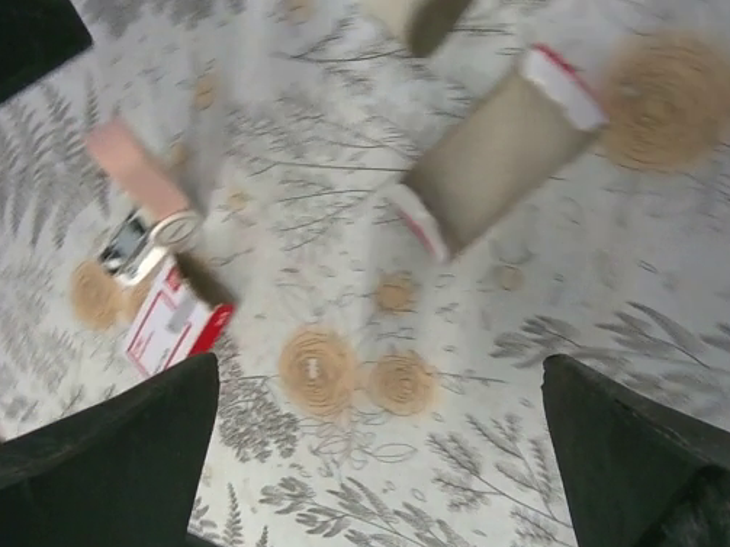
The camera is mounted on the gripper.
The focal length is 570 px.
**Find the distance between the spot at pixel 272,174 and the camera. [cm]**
The spot at pixel 272,174 sits about 26.0 cm away.

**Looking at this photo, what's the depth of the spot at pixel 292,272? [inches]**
10.2 in from the camera.

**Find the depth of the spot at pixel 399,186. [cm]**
Somewhere near 21.9 cm.

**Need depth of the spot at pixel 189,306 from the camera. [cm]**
27.1 cm or so.

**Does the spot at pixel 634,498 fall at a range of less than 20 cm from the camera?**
Yes

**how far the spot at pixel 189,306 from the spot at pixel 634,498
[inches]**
That's roughly 8.7 in.

